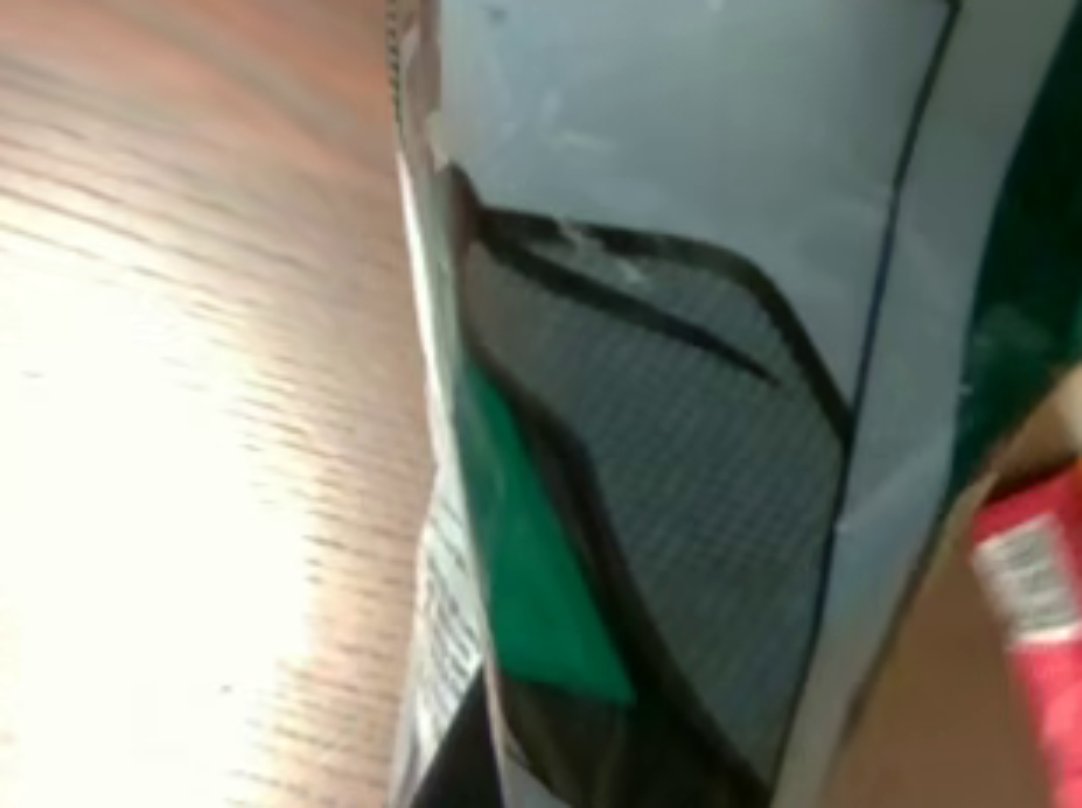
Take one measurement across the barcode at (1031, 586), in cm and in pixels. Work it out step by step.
True span: about 2.7 cm
Opposite edges: (1012, 530), (1049, 640)
Span in the image = sqrt((1049 - 1012)^2 + (640 - 530)^2) = 116 px
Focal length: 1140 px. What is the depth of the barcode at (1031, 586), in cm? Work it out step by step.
Distance = focal length * true span / span in the image = 1140 * 2.7 / 116 = 26.5 cm
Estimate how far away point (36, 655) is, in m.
0.263
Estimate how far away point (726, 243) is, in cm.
6.9
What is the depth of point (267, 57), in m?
0.222
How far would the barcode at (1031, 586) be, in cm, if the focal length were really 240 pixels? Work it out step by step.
Distance = focal length * true span / span in the image = 240 * 2.7 / 116 = 5.6 cm
